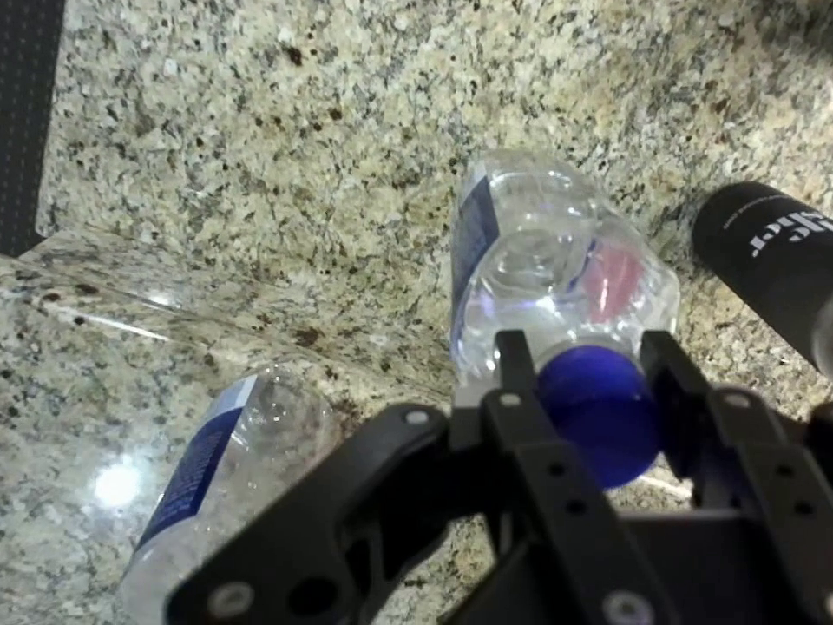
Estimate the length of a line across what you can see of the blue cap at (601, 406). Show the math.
Actual size: about 3.3 cm
Endpoints: (567, 351), (642, 472)
Size in the image = sqrt((642 - 567)^2 + (472 - 351)^2) = 142 px
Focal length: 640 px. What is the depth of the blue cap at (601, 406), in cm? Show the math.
Distance from the camera = focal length * actual size / size in the image = 640 * 3.3 / 142 = 14.9 cm
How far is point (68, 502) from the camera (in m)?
0.392
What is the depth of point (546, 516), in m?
0.086
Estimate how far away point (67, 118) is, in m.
0.402
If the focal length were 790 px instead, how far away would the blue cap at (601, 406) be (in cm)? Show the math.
Distance from the camera = focal length * actual size / size in the image = 790 * 3.3 / 142 = 18.4 cm
